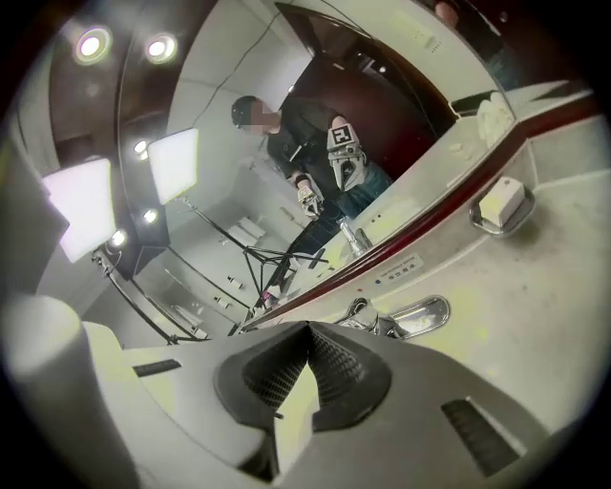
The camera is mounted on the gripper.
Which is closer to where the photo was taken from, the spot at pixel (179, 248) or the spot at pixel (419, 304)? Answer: the spot at pixel (419, 304)
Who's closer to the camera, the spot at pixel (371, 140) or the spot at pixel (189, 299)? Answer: the spot at pixel (371, 140)
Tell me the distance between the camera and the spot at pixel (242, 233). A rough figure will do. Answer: ~165 centimeters
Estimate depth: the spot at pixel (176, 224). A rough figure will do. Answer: ~125 centimeters
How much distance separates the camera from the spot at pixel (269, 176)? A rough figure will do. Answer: ~180 centimeters
